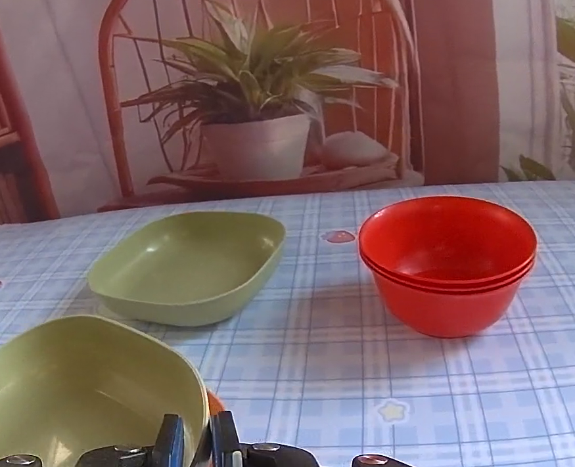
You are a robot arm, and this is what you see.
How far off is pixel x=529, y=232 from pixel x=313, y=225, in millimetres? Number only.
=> 225
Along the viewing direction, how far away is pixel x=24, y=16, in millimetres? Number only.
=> 566
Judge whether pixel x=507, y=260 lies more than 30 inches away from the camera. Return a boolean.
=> False
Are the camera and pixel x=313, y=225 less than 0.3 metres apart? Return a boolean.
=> False
